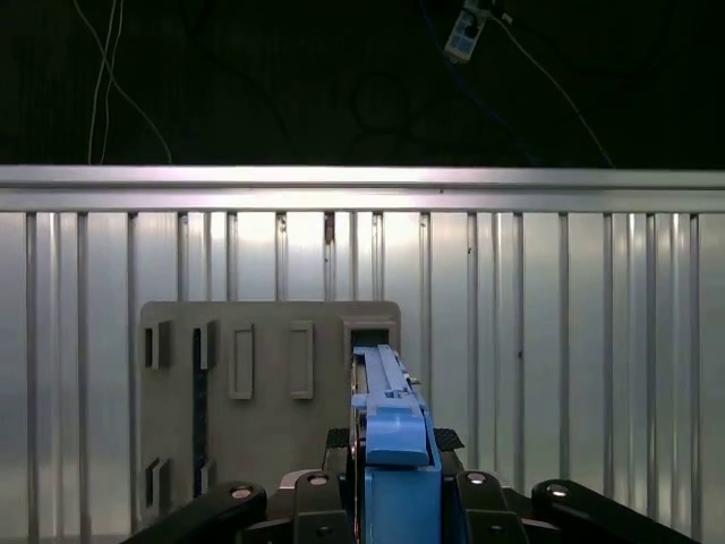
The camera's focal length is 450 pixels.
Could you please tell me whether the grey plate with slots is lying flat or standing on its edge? The grey plate is lying flat.
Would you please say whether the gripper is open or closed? The gripper looks closed around the blue part.
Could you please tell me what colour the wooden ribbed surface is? The ribbed surface is silver, but it is metal rather than wood.
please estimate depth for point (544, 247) 38.1cm
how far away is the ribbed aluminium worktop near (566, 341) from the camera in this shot 38.2cm
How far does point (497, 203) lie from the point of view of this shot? 37.8cm
